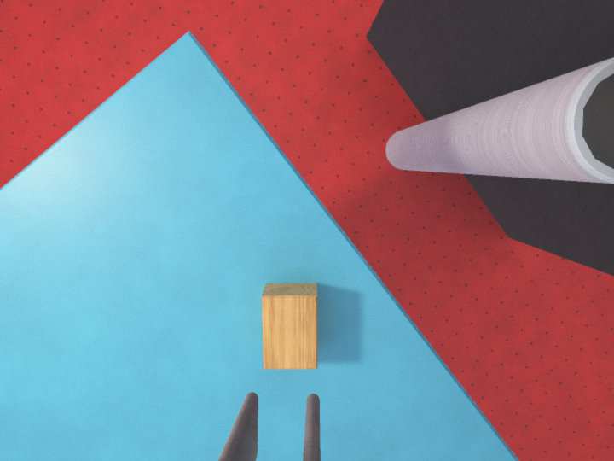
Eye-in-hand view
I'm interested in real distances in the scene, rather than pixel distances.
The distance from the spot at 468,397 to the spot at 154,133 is 32.2 centimetres.
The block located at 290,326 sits 31.6 centimetres from the camera.
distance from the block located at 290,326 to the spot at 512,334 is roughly 94.0 centimetres
